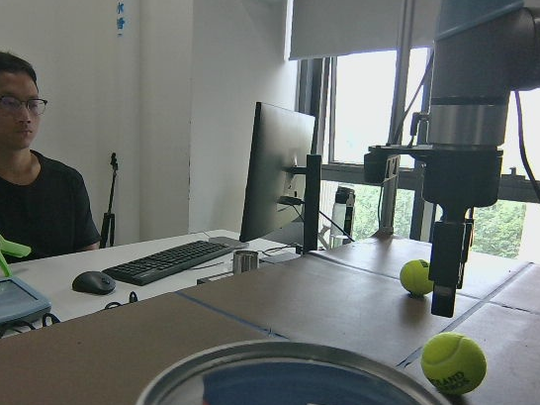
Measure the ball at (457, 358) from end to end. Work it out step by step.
True size ≈ 6.5 cm
Edge pixels: (433, 383), (475, 341)
Apparent size = sqrt((475 - 433)^2 + (383 - 341)^2) = 59 px
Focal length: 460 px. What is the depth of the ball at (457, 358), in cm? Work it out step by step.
Depth = focal length * true size / apparent size = 460 * 6.5 / 59 = 50.7 cm
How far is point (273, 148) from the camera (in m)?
1.100
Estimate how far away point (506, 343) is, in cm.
65.9
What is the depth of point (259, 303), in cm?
76.9
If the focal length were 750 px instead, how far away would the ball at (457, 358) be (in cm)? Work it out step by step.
Depth = focal length * true size / apparent size = 750 * 6.5 / 59 = 82.6 cm
